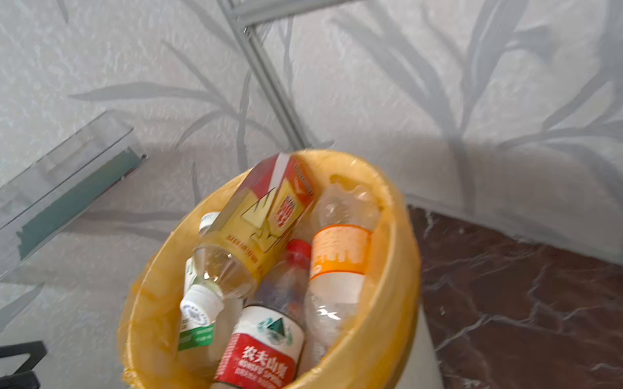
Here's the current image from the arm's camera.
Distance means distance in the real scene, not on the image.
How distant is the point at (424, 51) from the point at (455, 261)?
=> Roughly 0.30 meters
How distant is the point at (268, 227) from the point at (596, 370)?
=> Roughly 0.39 meters
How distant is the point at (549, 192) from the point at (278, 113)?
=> Roughly 0.53 meters
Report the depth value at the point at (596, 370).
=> Roughly 0.41 meters
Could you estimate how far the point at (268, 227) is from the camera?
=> Roughly 0.32 meters
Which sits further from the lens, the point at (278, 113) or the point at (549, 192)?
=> The point at (278, 113)
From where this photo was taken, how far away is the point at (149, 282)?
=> Roughly 0.34 meters
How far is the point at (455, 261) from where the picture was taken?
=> Roughly 0.57 meters
